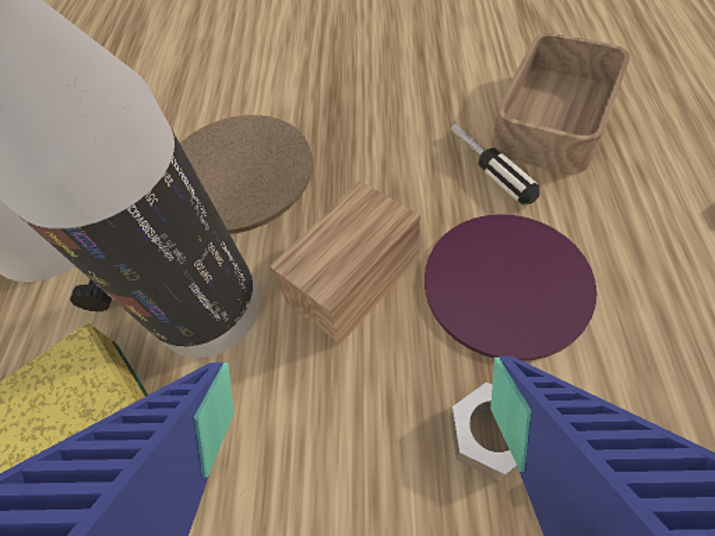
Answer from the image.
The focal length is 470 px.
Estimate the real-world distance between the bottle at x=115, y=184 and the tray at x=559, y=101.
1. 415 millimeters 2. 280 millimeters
2
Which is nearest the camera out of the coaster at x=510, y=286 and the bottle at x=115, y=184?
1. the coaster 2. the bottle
2
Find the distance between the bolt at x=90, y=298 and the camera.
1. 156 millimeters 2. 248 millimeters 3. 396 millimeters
2
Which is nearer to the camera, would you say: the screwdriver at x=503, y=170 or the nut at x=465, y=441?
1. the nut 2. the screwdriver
1
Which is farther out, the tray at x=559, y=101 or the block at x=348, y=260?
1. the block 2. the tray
2
